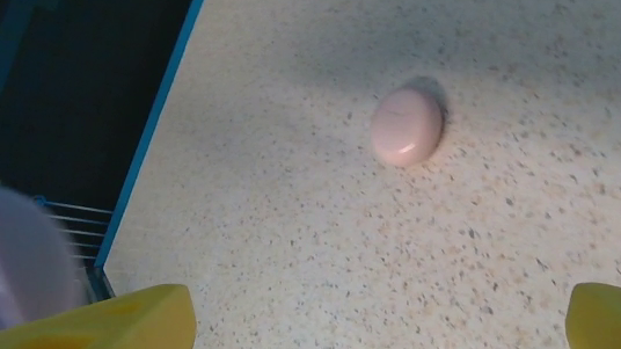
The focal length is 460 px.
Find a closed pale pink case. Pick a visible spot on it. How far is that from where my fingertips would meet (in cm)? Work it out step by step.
Where the fingertips would meet: pixel (379, 306), depth ≈ 9.3 cm
Closed pale pink case: pixel (407, 124), depth ≈ 26.6 cm
Ahead = object depth − fingertip depth = 26.6 − 9.3 = 17.3 cm
Right of the fingertips ≈ 1.9 cm
Down from the fingertips ≈ -4.2 cm
Straight-line distance = √(ahead² + right² + down²) = √(17.3² + 1.9² + (-4.2)²) = 17.9 cm
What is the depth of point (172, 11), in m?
0.679
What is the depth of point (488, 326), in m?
0.218
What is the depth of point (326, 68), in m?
0.374
